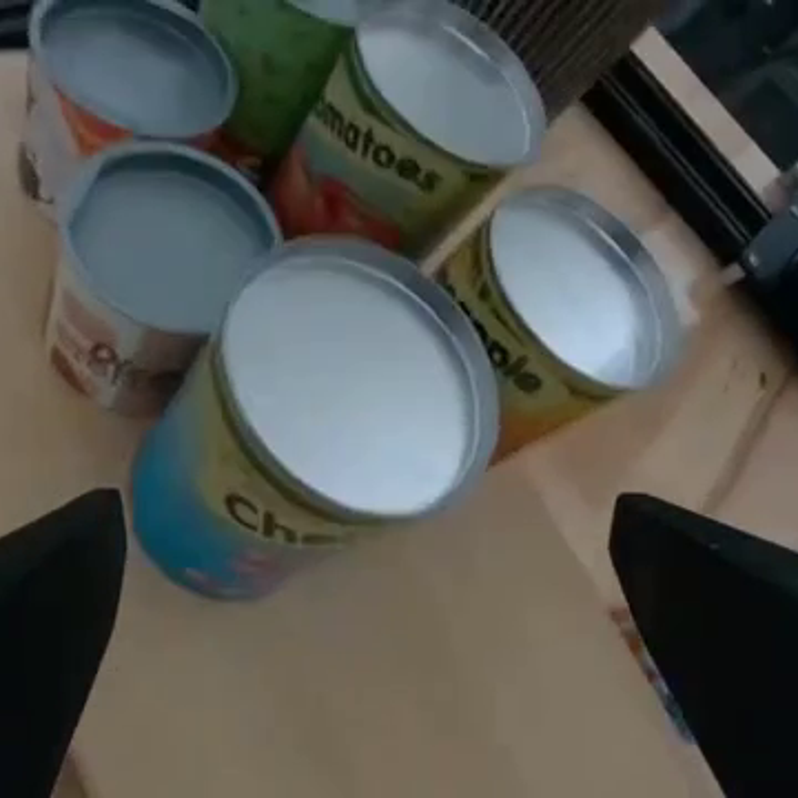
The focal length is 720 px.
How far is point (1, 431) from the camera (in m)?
0.21
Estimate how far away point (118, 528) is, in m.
0.10
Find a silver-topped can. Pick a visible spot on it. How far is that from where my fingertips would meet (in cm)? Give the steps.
Where the fingertips would meet: at (381, 532), depth ~ 11.0 cm
Silver-topped can: at (169, 231), depth ~ 20.4 cm
Ahead = object depth - fingertip depth = 20.4 - 11.0 = 9.4 cm
Right of the fingertips ~ -5.2 cm
Down from the fingertips ~ -6.9 cm
Total distance = sqrt(ahead**2 + right**2 + down**2) = sqrt(9.4**2 + (-5.2)**2 + (-6.9)**2) = 12.8 cm
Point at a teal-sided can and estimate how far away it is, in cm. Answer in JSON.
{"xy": [293, 457], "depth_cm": 14.0}
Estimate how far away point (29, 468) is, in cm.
21.3
